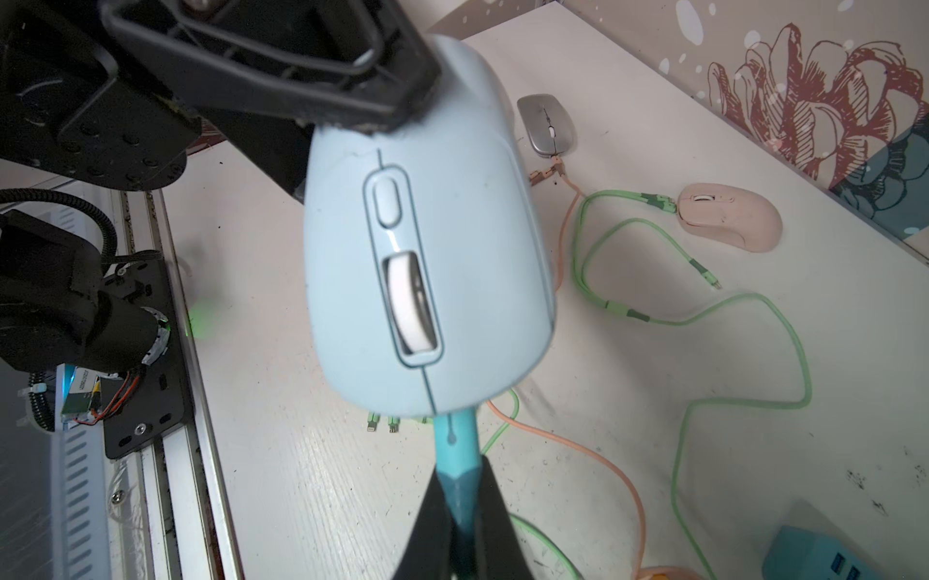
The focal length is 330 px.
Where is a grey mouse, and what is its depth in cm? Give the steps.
Position in the image: (546, 119)
Endpoints: (526, 131), (568, 115)
Size in pixels = sqrt((568 - 526)^2 + (131 - 115)^2) = 45 px
True size ≈ 6.1 cm
Distance = focal length * true size / size in pixels = 330 * 6.1 / 45 = 44.7 cm
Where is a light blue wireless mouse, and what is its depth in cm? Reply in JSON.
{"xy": [430, 298], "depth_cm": 6.6}
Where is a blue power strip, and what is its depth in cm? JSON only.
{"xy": [804, 554], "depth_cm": 23.0}
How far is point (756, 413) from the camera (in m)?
0.29
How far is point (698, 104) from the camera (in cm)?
46.6
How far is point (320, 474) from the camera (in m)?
0.29
